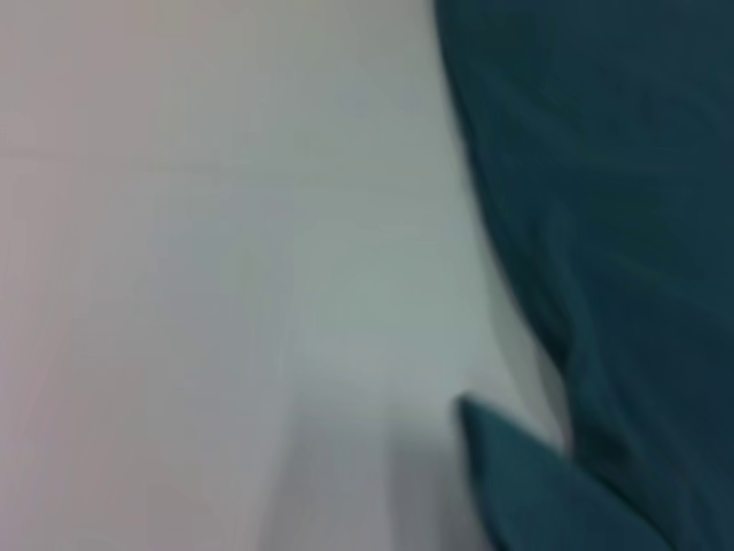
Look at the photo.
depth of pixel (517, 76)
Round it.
42 centimetres.
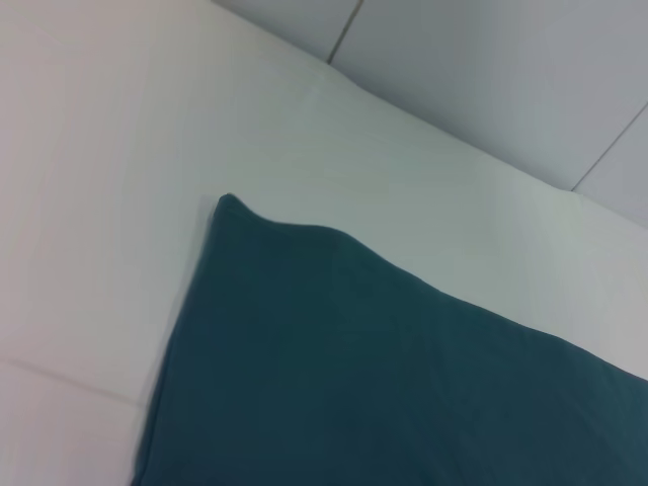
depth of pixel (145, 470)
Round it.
26 centimetres.
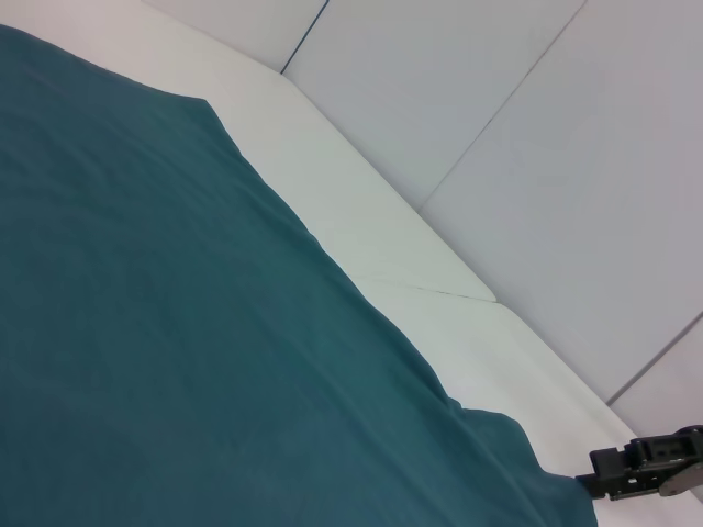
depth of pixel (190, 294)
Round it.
42 centimetres.
